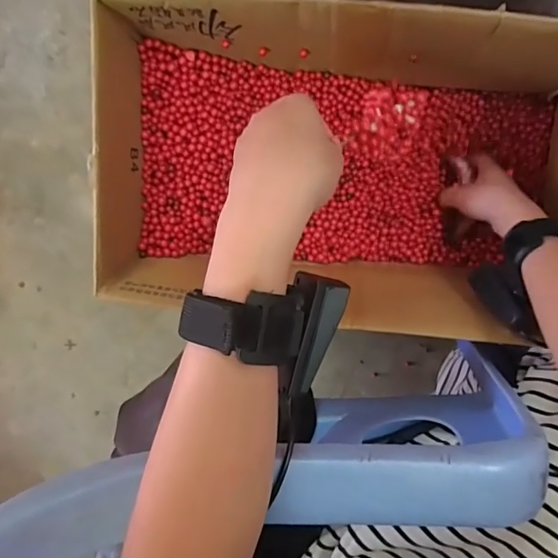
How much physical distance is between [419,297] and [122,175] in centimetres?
29.8

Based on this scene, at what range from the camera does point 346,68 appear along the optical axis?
483mm

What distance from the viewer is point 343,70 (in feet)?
1.595

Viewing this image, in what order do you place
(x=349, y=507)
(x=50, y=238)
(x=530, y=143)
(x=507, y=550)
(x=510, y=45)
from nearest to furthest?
(x=349, y=507) < (x=507, y=550) < (x=510, y=45) < (x=530, y=143) < (x=50, y=238)

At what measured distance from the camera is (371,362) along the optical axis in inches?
33.95

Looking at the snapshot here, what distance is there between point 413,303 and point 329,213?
0.462 feet

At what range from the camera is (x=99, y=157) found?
424 mm

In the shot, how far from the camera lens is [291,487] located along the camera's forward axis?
0.273 m

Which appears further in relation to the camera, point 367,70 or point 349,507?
point 367,70

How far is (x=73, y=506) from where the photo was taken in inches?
10.09

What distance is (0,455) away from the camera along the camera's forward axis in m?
0.999

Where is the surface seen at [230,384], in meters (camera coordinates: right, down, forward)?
(-0.022, 0.050, 0.229)

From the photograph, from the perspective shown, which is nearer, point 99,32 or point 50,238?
point 99,32

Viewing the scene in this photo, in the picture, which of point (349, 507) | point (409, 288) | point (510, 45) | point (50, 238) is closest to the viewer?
point (349, 507)

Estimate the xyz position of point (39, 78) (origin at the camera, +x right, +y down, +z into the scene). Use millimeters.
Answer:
(-408, -343, 872)

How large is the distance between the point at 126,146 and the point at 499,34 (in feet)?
1.104

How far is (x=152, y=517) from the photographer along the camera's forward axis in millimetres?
225

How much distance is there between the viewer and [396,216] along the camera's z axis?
1.675 ft

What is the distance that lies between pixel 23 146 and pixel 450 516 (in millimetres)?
904

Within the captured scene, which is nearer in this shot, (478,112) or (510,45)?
(510,45)

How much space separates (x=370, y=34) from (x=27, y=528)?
0.418 m

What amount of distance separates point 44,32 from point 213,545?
2.972 ft

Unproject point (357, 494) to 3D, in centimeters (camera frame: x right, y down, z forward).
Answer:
(4.6, 12.5, 27.3)
